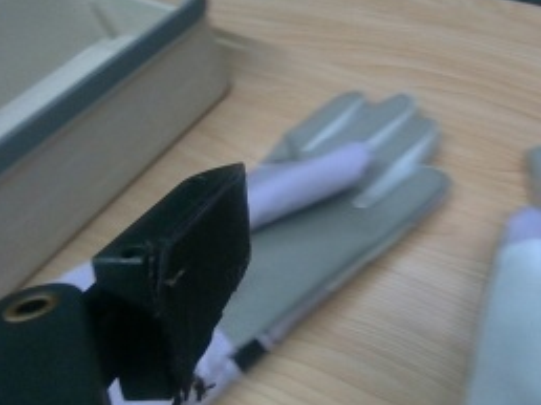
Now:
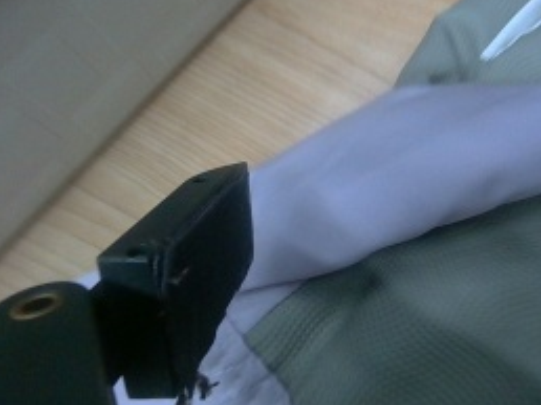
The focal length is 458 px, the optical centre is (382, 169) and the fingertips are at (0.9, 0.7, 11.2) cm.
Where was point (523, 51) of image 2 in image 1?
[322, 146]
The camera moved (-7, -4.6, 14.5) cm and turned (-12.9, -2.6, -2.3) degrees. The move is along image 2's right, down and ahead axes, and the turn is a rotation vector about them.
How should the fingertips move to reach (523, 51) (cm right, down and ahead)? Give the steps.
In image 1: (322, 146)
Lens distortion: small
Corrected for the turn = (322, 146) rotated by (12.9, 2.6, 2.3) degrees = (344, 38)
Parallax in x = 344 − 523 = -179 px
Pixels from centre = 344 − 382 = -38 px
Depth = (focal length × move right − pixels from centre × move ahead) ÷ parallax = (458 × (-7) − (-38) × 14.5) ÷ (-179) = (-3206 − (-551)) ÷ (-179) = -2655 ÷ (-179) = 14.8 cm
Right of the camera = (x − centre x) × depth ÷ focal length = (523 − 382) × 14.8 ÷ 458 = 4.6 cm
Down from the camera = (y − centre y) × depth ÷ focal length = (51 − 169) × 14.8 ÷ 458 = -3.8 cm
From the fingertips = (right, down, depth) − fingertips = (4.6, -3.8, 14.8) − (0.9, 0.7, 11.2) = (3.7, -4.5, 3.6) cm
Between the fingers? no
